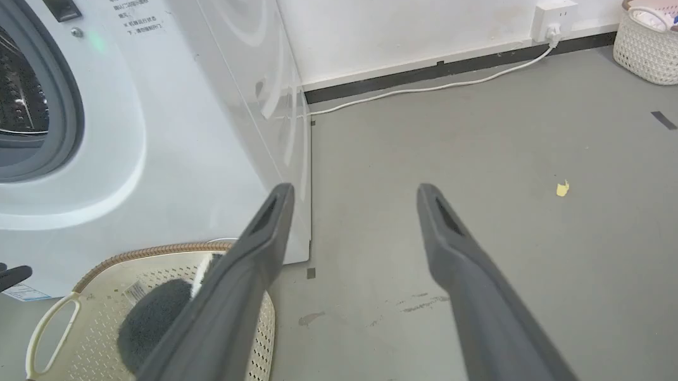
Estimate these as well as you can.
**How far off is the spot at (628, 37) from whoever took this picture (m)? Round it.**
About 0.71 m

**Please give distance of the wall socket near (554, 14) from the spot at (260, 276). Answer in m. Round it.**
About 0.98 m

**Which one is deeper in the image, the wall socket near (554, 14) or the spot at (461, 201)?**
The wall socket near (554, 14)

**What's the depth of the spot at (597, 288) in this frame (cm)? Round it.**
About 46 cm

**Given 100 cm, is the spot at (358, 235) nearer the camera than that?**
Yes

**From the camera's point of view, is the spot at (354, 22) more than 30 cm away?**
Yes

